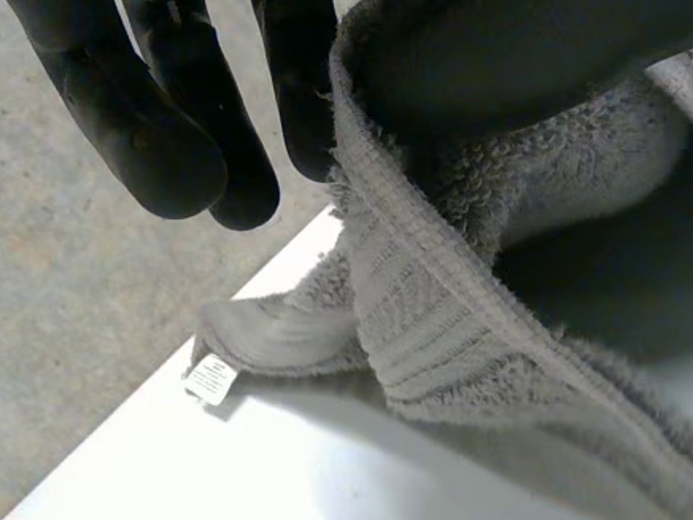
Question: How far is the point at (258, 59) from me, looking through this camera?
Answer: Seen from the camera, the point at (258, 59) lies at a depth of 58.6 cm.

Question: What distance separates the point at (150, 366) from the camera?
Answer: In camera coordinates, the point at (150, 366) has a depth of 58.3 cm.

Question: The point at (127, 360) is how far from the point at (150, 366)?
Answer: The point at (150, 366) and the point at (127, 360) are 2.1 cm apart.

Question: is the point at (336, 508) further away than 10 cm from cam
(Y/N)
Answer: Y

